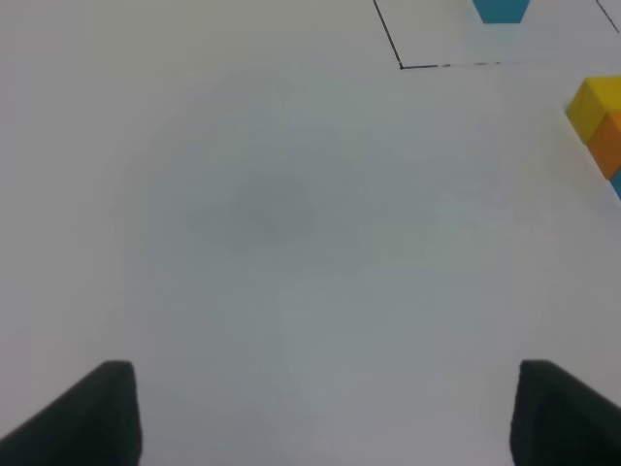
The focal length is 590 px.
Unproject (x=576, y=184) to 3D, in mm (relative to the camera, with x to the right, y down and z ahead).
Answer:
(204, -40, 465)

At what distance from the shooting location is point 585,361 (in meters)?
0.381

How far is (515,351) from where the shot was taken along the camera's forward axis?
381 millimetres

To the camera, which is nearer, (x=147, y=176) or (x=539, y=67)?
(x=147, y=176)

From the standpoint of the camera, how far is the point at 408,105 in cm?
50.0

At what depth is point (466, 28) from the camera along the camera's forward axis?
564 mm

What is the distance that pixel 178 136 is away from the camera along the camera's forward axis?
45.9cm

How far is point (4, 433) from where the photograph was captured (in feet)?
1.067

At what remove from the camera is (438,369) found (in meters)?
0.370

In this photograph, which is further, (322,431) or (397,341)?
(397,341)

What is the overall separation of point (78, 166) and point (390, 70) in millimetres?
273

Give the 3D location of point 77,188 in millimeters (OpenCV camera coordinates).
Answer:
(-170, -34, 423)

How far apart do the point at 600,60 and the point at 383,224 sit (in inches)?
11.54

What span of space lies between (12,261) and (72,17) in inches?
9.94

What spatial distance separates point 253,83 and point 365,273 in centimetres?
20.2

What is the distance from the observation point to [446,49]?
546 millimetres

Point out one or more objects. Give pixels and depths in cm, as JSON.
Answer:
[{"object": "yellow cube", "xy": [592, 106], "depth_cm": 47.3}]
